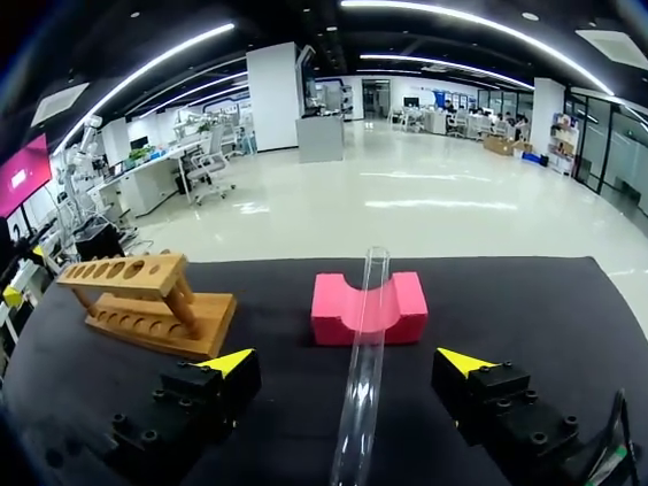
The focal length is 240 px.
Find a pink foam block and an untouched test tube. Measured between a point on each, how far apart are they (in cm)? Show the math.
Pink foam block: pixel (336, 303), depth ≈ 16.8 cm
Untouched test tube: pixel (351, 465), depth ≈ 10.7 cm
Difference across the image ≈ 9.2 cm
Depth difference = 16.8 − 10.7 = 6.1 cm
Distance = √(difference across the image² + depth difference²) = √(9.2² + 6.1²) = 11.0 cm
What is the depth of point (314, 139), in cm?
324.1
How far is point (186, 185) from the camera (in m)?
2.539
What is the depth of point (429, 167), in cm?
318.9
